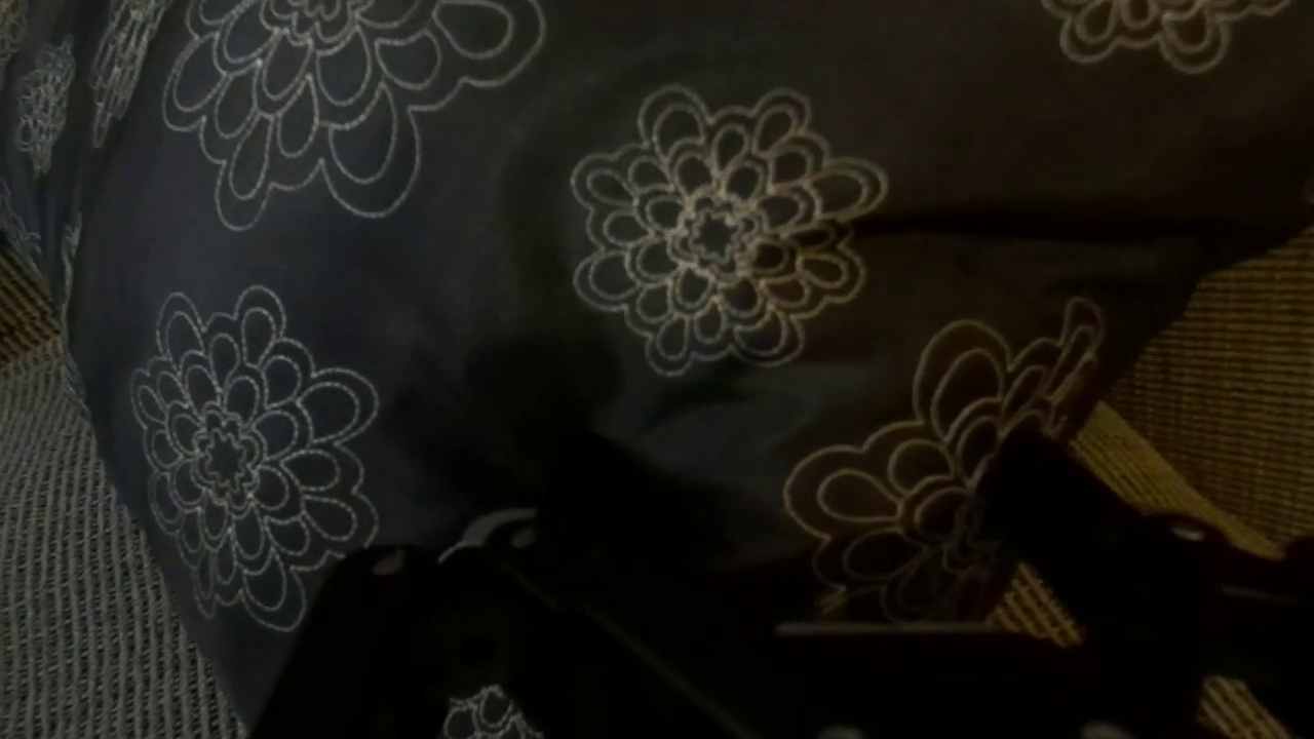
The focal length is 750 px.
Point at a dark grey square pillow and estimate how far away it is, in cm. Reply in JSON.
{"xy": [719, 227], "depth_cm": 12.5}
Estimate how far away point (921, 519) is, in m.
0.133
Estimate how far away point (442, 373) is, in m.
0.142
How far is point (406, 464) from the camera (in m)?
0.148
